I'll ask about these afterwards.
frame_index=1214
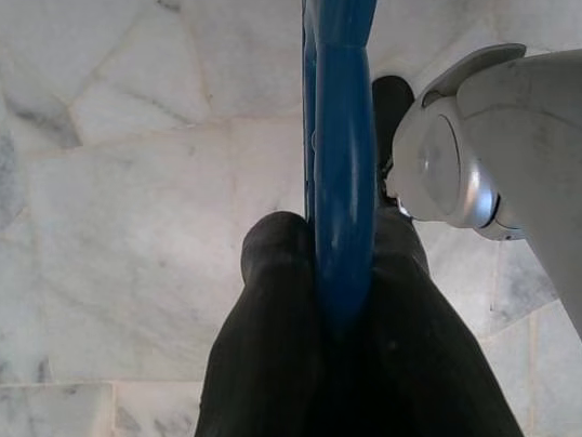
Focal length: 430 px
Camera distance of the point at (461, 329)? 62 millimetres
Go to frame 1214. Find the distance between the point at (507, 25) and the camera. 531 millimetres
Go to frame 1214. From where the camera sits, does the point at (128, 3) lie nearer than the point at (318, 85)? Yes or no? no
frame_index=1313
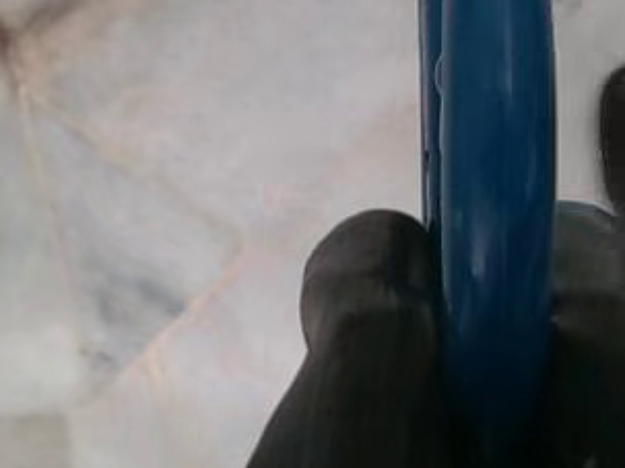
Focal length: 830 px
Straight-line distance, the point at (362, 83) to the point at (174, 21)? 147 millimetres
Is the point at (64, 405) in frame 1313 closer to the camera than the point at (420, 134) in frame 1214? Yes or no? no
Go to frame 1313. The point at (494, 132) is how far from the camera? 66 millimetres
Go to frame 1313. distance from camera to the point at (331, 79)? 598 millimetres
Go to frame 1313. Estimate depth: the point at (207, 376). 661 millimetres
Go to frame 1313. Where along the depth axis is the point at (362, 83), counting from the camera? 593 millimetres
